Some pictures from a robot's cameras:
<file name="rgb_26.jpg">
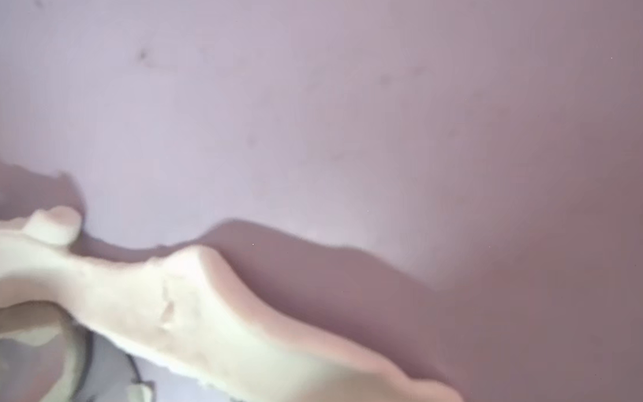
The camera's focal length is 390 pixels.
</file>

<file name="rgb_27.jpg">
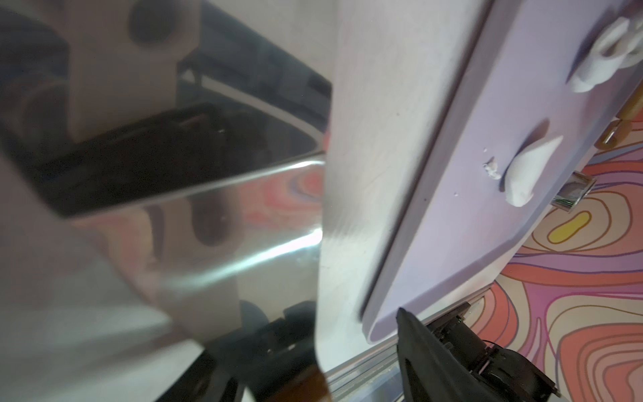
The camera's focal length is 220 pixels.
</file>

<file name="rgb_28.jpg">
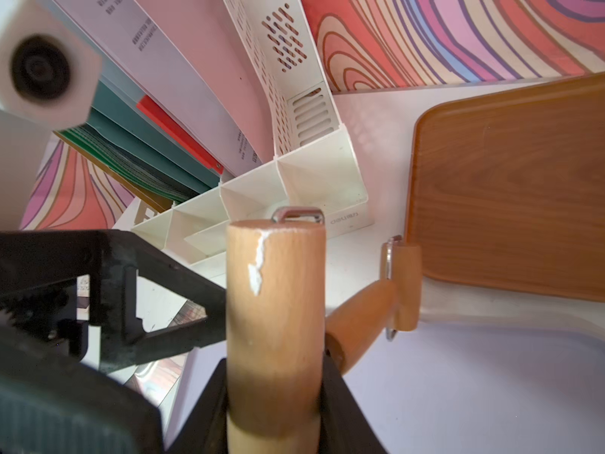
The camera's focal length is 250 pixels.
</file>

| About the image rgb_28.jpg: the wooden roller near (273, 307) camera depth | 7.4 centimetres |
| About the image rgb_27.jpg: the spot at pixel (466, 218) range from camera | 18.4 centimetres |
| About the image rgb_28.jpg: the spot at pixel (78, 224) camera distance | 54.8 centimetres |
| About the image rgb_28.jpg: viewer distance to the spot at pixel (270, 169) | 30.1 centimetres |
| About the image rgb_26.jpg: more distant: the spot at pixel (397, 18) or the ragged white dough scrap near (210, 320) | the ragged white dough scrap near (210, 320) |
